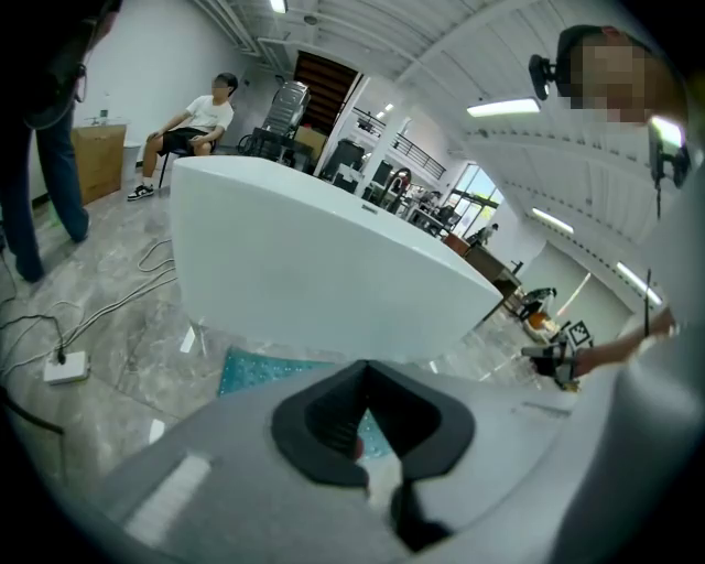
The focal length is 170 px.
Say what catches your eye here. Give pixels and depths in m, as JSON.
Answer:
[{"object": "tub", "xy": [308, 259], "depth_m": 0.486}]

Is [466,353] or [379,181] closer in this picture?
[466,353]

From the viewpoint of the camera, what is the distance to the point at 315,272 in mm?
516

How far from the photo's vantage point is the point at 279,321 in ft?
2.028

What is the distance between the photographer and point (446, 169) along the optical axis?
8.566 m

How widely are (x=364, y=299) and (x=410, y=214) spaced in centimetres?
426.5

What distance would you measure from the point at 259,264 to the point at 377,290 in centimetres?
40.6

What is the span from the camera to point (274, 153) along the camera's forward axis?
8.682ft

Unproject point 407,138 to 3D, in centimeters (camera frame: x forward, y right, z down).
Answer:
(736.8, 268.6, -786.0)

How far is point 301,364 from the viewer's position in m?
0.676

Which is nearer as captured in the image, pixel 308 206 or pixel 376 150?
pixel 308 206

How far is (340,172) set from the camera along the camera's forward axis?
8.883ft

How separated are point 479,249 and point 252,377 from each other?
2572 millimetres

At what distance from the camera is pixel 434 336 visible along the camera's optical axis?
90.2 cm

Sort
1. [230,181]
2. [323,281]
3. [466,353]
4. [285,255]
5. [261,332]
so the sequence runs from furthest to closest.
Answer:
1. [466,353]
2. [261,332]
3. [323,281]
4. [285,255]
5. [230,181]

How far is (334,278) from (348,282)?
0.171ft

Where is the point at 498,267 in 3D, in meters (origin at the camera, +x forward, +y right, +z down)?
(1.678, 1.708, -0.157)

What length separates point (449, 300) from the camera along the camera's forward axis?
721 mm
